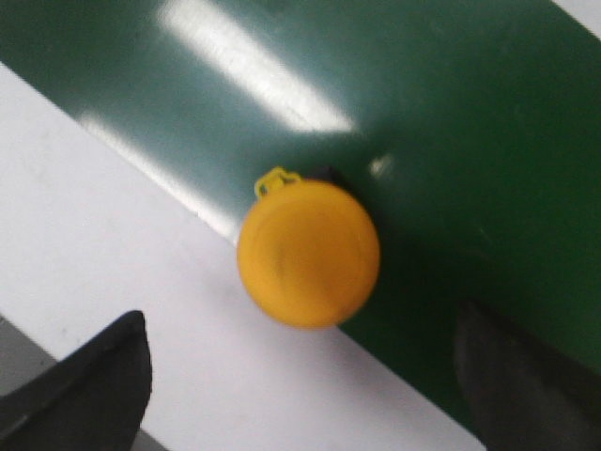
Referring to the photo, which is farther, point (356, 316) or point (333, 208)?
point (356, 316)

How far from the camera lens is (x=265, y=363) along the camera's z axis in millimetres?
277

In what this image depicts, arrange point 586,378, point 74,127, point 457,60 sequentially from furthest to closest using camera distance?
1. point 74,127
2. point 457,60
3. point 586,378

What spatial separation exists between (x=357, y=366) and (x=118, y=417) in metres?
0.197

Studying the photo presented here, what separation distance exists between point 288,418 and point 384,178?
171mm

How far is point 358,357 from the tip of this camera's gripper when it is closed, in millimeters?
167

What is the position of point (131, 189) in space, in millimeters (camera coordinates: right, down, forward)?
(-97, -15, 270)

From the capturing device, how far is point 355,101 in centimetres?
18.4

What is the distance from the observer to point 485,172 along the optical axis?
0.183 metres

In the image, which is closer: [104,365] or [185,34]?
[104,365]

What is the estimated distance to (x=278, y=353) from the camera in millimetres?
276

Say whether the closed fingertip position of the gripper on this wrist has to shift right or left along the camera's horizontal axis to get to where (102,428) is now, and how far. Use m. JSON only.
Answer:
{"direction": "left", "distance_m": 0.040}

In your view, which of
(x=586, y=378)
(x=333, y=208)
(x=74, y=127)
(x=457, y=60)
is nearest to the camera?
(x=586, y=378)

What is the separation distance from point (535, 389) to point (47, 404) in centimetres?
8.1

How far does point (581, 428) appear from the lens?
67mm

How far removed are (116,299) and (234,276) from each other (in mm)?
73

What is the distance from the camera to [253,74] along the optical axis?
0.187 m

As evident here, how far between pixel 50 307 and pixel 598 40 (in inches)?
12.20

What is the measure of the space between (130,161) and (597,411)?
17.9 cm

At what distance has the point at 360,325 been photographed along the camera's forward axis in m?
0.196

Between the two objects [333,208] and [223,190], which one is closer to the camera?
[333,208]

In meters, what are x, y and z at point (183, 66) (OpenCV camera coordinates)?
(-0.046, -0.060, 0.189)

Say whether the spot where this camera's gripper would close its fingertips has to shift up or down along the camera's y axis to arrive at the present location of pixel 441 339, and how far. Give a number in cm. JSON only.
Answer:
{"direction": "down", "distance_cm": 2.0}

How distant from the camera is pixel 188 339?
280mm

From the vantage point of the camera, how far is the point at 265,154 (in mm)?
191

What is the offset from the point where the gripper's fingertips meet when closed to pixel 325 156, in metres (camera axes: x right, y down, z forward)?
(0.008, -0.056, 0.072)

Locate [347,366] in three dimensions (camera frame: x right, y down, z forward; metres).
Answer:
(0.029, 0.090, 0.274)
